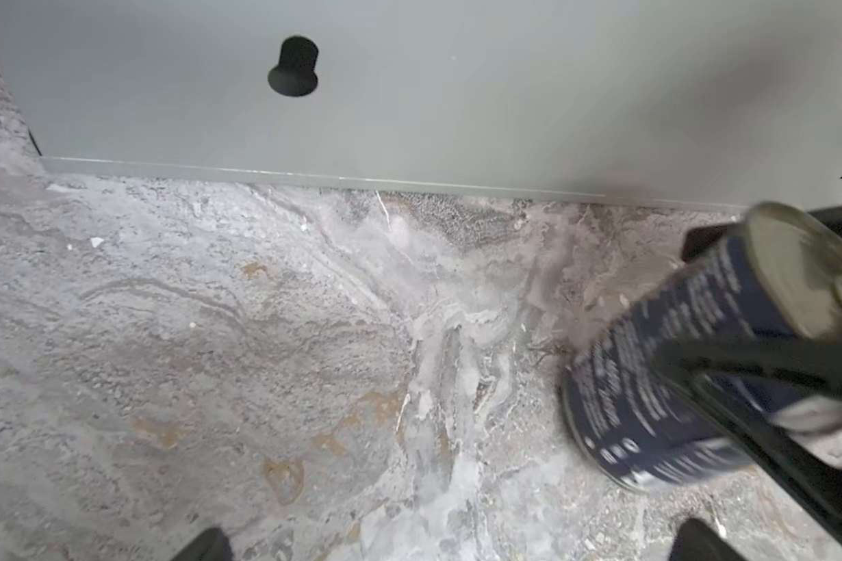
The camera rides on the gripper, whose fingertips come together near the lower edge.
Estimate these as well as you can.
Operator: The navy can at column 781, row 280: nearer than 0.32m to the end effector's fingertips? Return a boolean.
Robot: True
